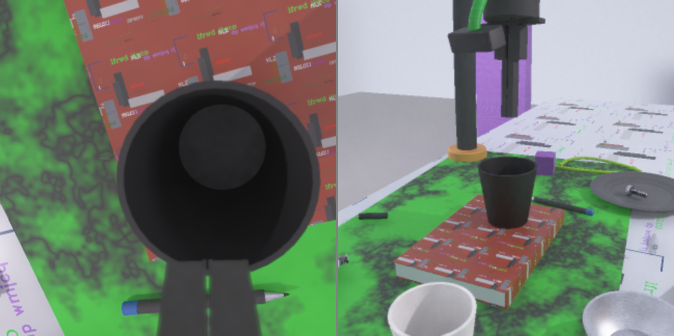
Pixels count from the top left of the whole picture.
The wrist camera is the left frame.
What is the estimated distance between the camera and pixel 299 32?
0.216 metres

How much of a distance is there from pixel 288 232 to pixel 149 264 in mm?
148

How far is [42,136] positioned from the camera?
27.9 centimetres

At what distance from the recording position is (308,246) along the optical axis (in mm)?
267

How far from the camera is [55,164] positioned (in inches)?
11.10

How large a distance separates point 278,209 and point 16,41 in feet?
0.655

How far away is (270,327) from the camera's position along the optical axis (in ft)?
0.940

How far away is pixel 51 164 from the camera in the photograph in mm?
282

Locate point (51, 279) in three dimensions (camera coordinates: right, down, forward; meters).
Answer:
(-0.087, 0.084, 0.305)

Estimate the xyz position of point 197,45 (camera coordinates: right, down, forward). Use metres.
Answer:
(0.017, -0.071, 0.227)

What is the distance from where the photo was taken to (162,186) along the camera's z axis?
0.672ft

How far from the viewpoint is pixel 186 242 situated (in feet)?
0.601

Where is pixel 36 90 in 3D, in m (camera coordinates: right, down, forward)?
(-0.087, -0.052, 0.271)

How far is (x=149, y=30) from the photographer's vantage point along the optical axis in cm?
22.9
